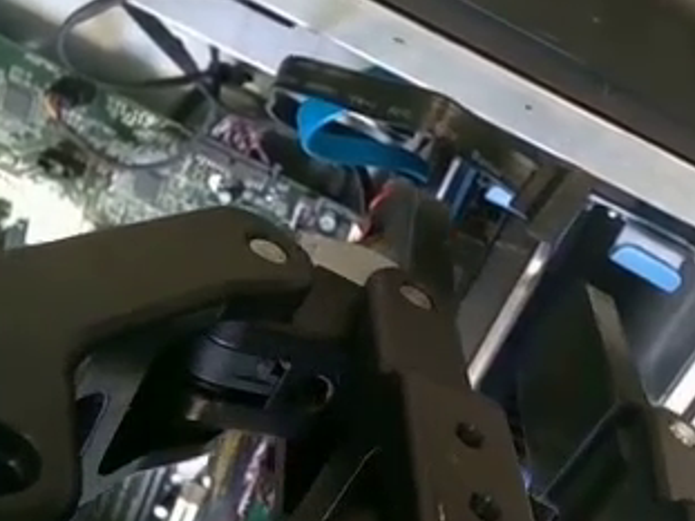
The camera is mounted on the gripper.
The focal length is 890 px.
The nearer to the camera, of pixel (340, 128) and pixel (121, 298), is pixel (121, 298).
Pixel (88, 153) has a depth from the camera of 0.37 m.
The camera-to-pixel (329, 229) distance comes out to 0.36 m.
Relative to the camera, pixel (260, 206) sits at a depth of 0.36 m.
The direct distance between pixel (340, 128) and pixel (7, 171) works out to 0.22 m.
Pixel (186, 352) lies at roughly 0.10 m from the camera.
